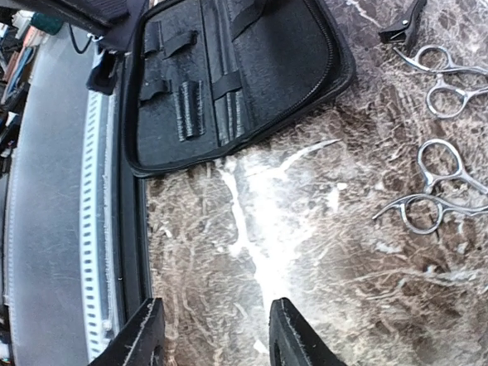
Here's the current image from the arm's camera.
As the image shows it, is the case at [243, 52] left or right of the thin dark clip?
left

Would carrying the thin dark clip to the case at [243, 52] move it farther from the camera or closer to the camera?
farther

